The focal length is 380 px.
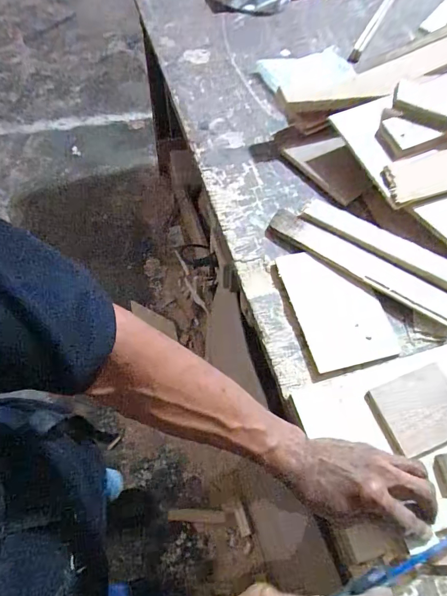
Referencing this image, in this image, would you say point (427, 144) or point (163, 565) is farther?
point (163, 565)

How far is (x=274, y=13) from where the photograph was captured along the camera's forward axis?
2.669 ft

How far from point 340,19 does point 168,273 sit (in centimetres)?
94.1

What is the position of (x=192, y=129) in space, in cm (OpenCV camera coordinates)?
(-4.9, -26.5, 63.7)

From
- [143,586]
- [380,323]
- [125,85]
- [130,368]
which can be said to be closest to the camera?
[130,368]

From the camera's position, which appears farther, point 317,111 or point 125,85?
point 125,85

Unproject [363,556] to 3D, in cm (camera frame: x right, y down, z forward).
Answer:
(13.6, 25.2, 34.9)

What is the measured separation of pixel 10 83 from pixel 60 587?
258.5cm

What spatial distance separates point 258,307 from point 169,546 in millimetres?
930

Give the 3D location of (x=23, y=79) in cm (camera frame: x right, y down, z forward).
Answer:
(-111.7, -121.0, 225.4)

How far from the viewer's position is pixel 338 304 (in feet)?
1.594

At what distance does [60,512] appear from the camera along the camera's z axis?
1.143ft

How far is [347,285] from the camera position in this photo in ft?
1.639

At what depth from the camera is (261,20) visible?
81.7 centimetres

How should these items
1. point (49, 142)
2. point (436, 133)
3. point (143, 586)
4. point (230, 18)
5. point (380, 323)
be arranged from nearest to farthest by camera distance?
point (380, 323)
point (436, 133)
point (230, 18)
point (143, 586)
point (49, 142)

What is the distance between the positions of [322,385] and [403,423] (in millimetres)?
93

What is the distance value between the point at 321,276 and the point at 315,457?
0.240 meters

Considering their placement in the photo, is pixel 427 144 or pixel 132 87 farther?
pixel 132 87

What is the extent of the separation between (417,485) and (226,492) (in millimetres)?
917

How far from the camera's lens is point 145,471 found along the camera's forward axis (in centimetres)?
115.3

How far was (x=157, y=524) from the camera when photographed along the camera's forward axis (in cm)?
107.8

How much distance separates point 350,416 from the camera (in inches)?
15.96

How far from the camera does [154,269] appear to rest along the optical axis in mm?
1536
